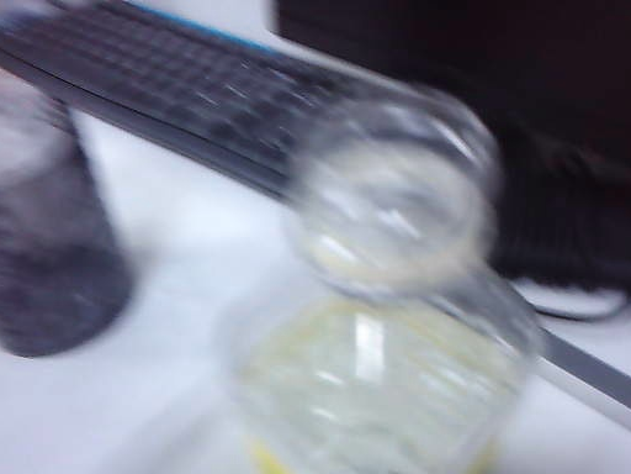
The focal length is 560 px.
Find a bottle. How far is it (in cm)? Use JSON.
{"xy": [382, 364], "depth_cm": 26.8}
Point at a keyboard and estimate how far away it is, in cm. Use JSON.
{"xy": [223, 99], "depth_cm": 41.1}
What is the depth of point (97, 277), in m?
0.266
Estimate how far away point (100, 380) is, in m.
0.264
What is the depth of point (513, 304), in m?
0.286
